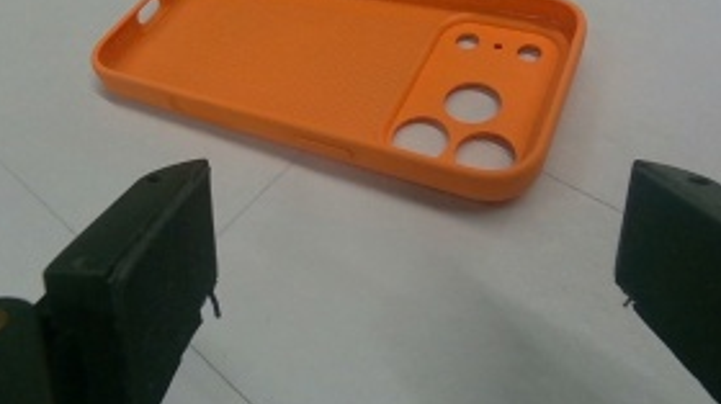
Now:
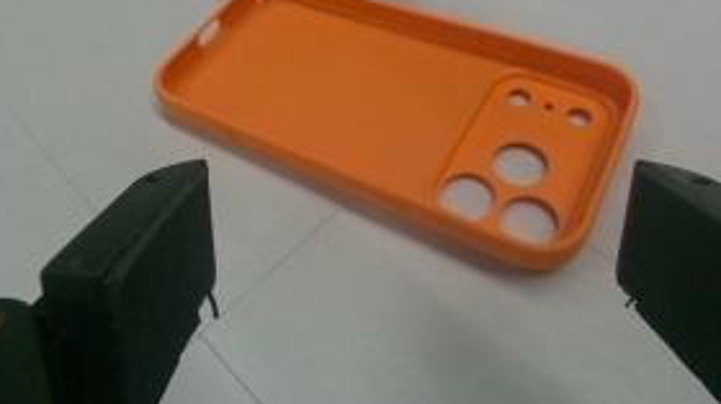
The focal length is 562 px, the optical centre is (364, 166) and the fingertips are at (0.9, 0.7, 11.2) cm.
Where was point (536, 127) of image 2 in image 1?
[487, 67]
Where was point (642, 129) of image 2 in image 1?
[591, 58]
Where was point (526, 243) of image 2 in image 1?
[483, 171]
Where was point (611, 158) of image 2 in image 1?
[562, 87]
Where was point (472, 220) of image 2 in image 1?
[428, 158]
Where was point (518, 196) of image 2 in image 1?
[473, 133]
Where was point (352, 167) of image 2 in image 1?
[301, 123]
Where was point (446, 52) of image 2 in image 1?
[391, 6]
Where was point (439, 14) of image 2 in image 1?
out of view
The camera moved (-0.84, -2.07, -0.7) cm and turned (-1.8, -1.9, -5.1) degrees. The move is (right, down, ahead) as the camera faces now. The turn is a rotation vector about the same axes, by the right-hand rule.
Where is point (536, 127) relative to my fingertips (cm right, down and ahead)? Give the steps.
Match in image 1: (487, 67)
Lens distortion: small
Without the rotation = (487, 67) rotated by (1.8, 1.9, 5.1) degrees = (517, 60)
Shift in y = 60 - 127 = -67 px
Pixels from centre = 60 - 166 = -106 px
Depth = (focal length × move down - pixels from centre × move ahead) / shift = (562 × (-2.07) - (-106) × (-0.7)) / (-67) = (-1163.34 - 74.2) / (-67) = -1237.54 / (-67) = 18.5 cm
Right of the camera = (x - centre x) × depth / focal length = (536 - 364) × 18.5 / 562 = 5.7 cm
Down from the camera = (y - centre y) × depth / focal length = (127 - 166) × 18.5 / 562 = -1.3 cm
From the fingertips = (right, down, depth) - fingertips = (5.7, -1.3, 18.5) - (0.9, 0.7, 11.2) = (4.8, -2.0, 7.3) cm
Between the fingers? no
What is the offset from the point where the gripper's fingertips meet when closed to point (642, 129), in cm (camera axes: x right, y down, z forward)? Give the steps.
Match in image 1: (591, 58)
Lens distortion: small
Without the rotation = (591, 58) rotated by (1.8, 1.9, 5.1) degrees = (624, 60)
Shift in y = 60 - 129 = -69 px
Pixels from centre = 60 - 166 = -106 px
Depth = (focal length × move down - pixels from centre × move ahead) / shift = (562 × (-2.07) - (-106) × (-0.7)) / (-69) = (-1163.34 - 74.2) / (-69) = -1237.54 / (-69) = 17.9 cm
Right of the camera = (x - centre x) × depth / focal length = (642 - 364) × 17.9 / 562 = 8.9 cm
Down from the camera = (y - centre y) × depth / focal length = (129 - 166) × 17.9 / 562 = -1.2 cm
From the fingertips = (right, down, depth) - fingertips = (8.9, -1.2, 17.9) - (0.9, 0.7, 11.2) = (8.0, -1.9, 6.7) cm
Between the fingers? no
